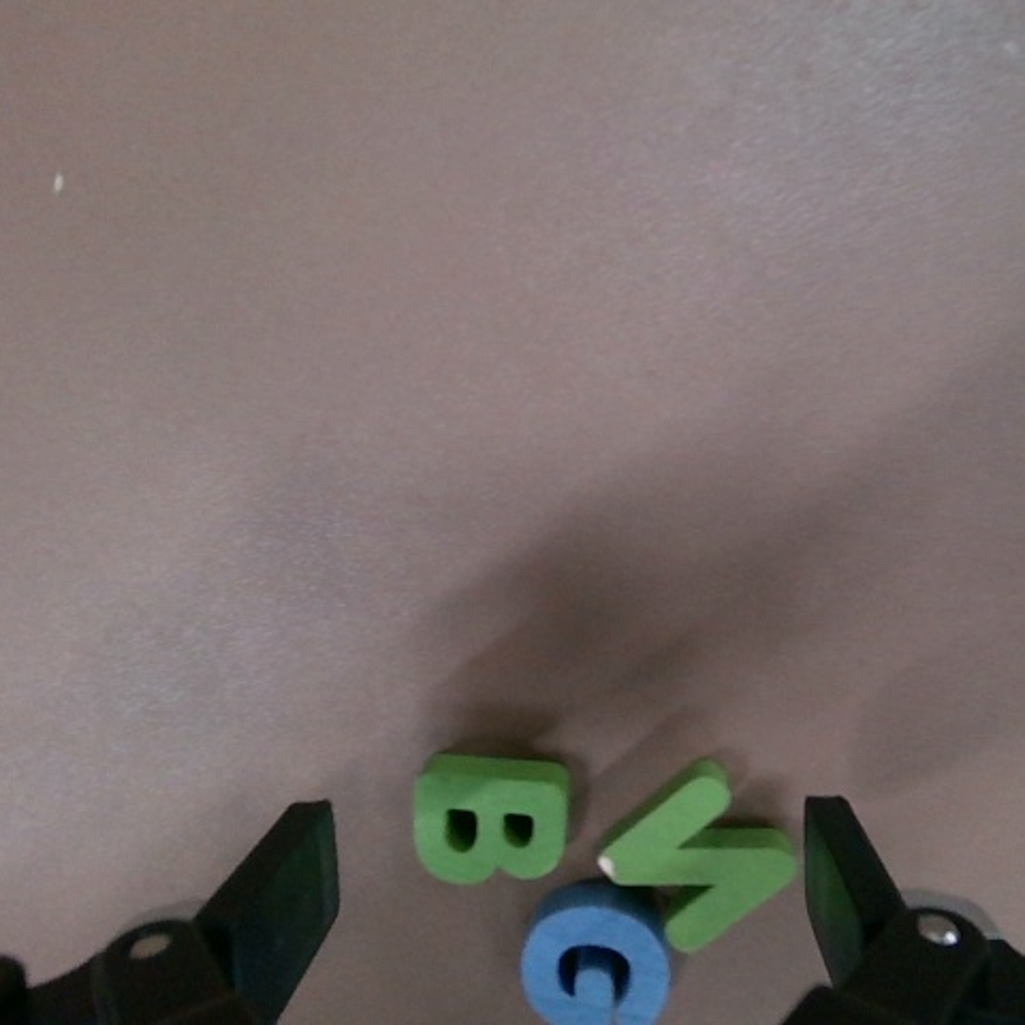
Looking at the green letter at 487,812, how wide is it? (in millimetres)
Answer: Somewhere near 32 mm.
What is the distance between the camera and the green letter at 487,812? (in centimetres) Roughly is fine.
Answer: I'd estimate 17 cm.
